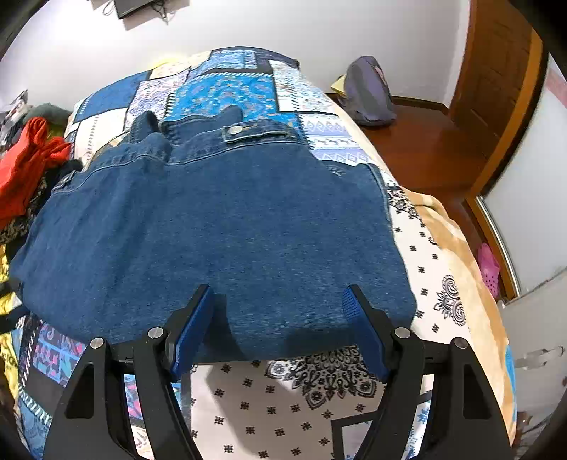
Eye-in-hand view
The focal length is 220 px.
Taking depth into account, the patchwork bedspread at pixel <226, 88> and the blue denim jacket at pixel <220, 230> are 35.7 cm apart.
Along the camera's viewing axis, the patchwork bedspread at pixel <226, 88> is 36.0 cm out.
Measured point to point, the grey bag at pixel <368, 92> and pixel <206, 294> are 133.1 cm apart.
